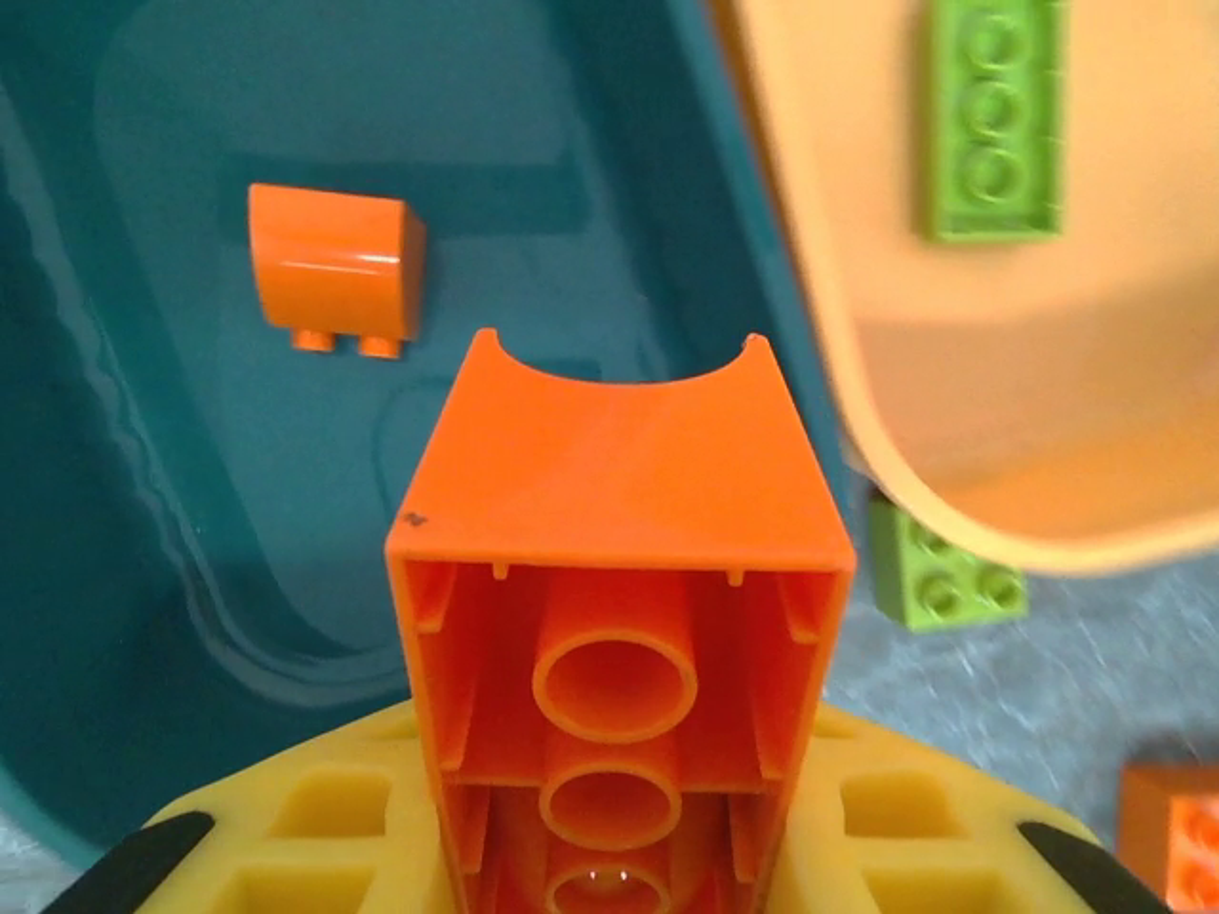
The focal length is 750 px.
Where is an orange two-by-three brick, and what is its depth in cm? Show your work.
Location: (619, 556)
Edge pixels: (400, 622), (839, 622)
Size in the image = 839 - 400 = 439 px
Physical size: about 2.9 cm
Depth = focal length * physical size / size in the image = 750 * 2.9 / 439 = 5.0 cm
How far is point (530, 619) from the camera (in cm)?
6.8
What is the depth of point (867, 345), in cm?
19.8
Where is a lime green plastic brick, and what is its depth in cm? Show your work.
Location: (997, 48)
Edge pixels: (930, 121), (1059, 122)
Size in the image = sqrt((1059 - 930)^2 + (122 - 121)^2) = 129 px
Physical size: about 3.2 cm
Depth = focal length * physical size / size in the image = 750 * 3.2 / 129 = 18.6 cm
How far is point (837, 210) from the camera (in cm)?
19.5
